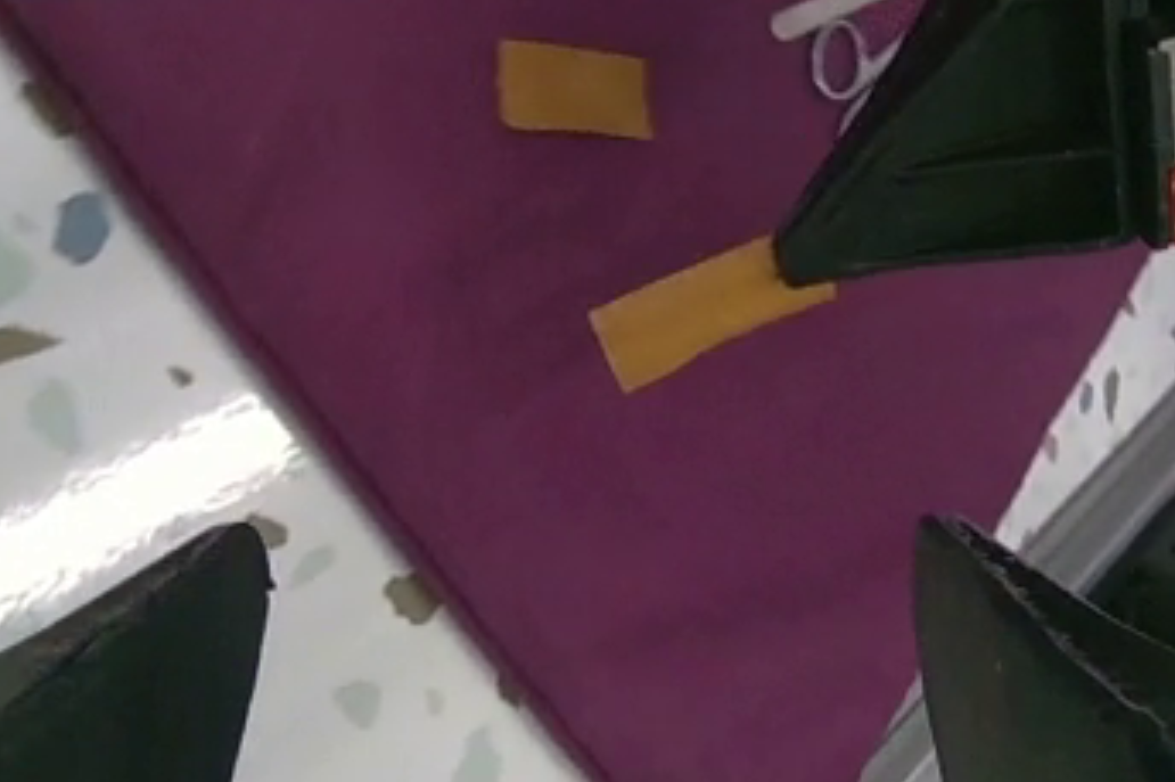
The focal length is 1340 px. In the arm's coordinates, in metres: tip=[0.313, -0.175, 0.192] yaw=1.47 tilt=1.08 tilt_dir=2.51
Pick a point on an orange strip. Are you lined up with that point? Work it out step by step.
Orange strip: pixel (729, 295)
Spot straight below the gripper: (12, 442)
Offset right in the image: about 0.137 m
Offset up in the image: about 0.033 m
Image right, in the arm's axes = (cos(yaw), sin(yaw)) = (cos(1.47), sin(1.47)) = (0.101, 0.995)
Image up, in the arm's axes = (-sin(yaw), cos(yaw)) = (-0.995, 0.101)
Move = offset right * image right + offset up * image up = 0.137 * (0.101, 0.995) + 0.033 * (-0.995, 0.101) = (-0.019, 0.140) m
Goal = tip + move = (0.313, -0.175) + (-0.019, 0.140) = (0.294, -0.035) m
Distance to move = sqrt((-0.019)^2 + 0.140^2) = 0.141 m
Lined up (within 0.02 m)? 0.141 >= 0.02, so no
